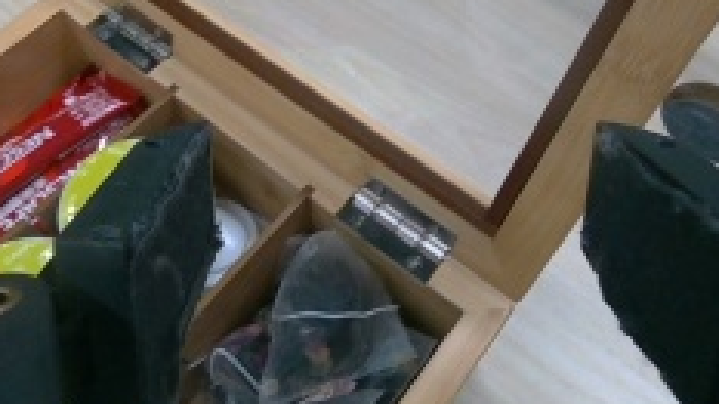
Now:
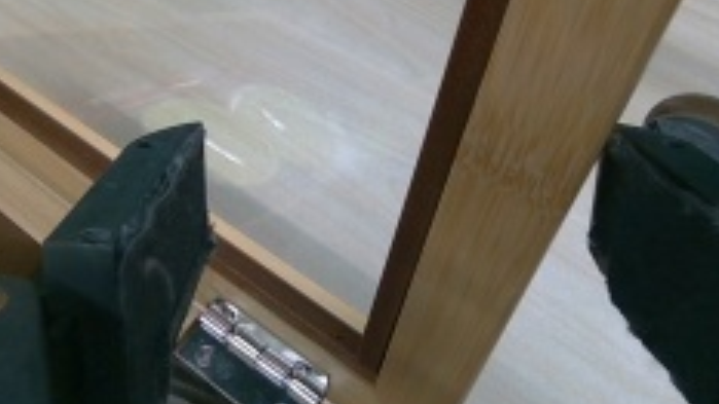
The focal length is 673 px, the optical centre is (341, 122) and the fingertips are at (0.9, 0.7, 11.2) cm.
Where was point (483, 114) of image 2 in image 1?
[620, 39]
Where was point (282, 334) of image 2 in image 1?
[422, 206]
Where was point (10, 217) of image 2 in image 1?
[204, 116]
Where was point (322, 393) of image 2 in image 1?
[446, 250]
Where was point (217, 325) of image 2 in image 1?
[367, 201]
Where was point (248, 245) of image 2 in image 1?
[403, 142]
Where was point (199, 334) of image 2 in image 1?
[353, 208]
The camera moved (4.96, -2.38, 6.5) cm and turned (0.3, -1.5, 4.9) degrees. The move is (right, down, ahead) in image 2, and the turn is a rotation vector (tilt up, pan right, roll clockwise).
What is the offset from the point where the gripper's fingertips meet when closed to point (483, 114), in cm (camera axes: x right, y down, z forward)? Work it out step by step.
Match in image 1: (620, 39)
Lens distortion: small
Corrected for the turn = (620, 39) rotated by (-0.3, 1.5, -4.9) degrees = (633, 17)
Disparity in x = 633 − 483 = 150 px
Pixels from centre = 633 − 341 = 292 px
Depth = (focal length × move right − pixels from centre × move ahead) / disparity = (673 × 4.96 − 292 × 6.5) / 150 = (3338.08 − 1898) / 150 = 1440.08 / 150 = 9.6 cm
Right of the camera = (x − centre x) × depth / focal length = (483 − 341) × 9.6 / 673 = 2.0 cm
Down from the camera = (y − centre y) × depth / focal length = (114 − 122) × 9.6 / 673 = -0.1 cm
From the fingertips = (right, down, depth) − fingertips = (2.0, -0.1, 9.6) − (0.9, 0.7, 11.2) = (1.1, -0.8, -1.6) cm
Would closing now pinch that exact spot? maybe
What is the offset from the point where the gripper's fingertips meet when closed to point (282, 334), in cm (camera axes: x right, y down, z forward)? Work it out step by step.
Match in image 1: (422, 206)
Lens distortion: small
Corrected for the turn = (422, 206) rotated by (-0.3, 1.5, -4.9) degrees = (447, 202)
Disparity in x = 447 − 282 = 165 px
Pixels from centre = 447 − 341 = 106 px
Depth = (focal length × move right − pixels from centre × move ahead) / disparity = (673 × 4.96 − 106 × 6.5) / 165 = (3338.08 − 689) / 165 = 2649.08 / 165 = 16.1 cm
Right of the camera = (x − centre x) × depth / focal length = (282 − 341) × 16.1 / 673 = -1.4 cm
Down from the camera = (y − centre y) × depth / focal length = (334 − 122) × 16.1 / 673 = 5.1 cm
From the fingertips = (right, down, depth) − fingertips = (-1.4, 5.1, 16.1) − (0.9, 0.7, 11.2) = (-2.3, 4.4, 4.9) cm
Would closing now pinch that exact spot? no
